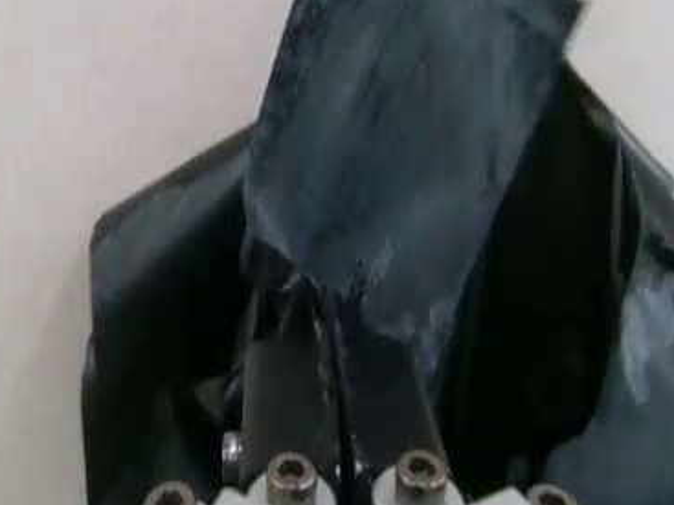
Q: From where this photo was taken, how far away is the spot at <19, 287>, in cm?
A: Somewhere near 21.1 centimeters.
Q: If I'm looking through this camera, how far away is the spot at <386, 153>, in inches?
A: 5.1 inches, roughly.
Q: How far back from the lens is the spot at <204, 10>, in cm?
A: Roughly 21.1 centimeters from the viewpoint.
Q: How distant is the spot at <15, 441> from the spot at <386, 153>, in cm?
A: 18.5 centimeters or so.
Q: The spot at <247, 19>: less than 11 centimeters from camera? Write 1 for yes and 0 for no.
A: 0
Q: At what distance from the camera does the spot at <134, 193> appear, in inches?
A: That's 8.3 inches.
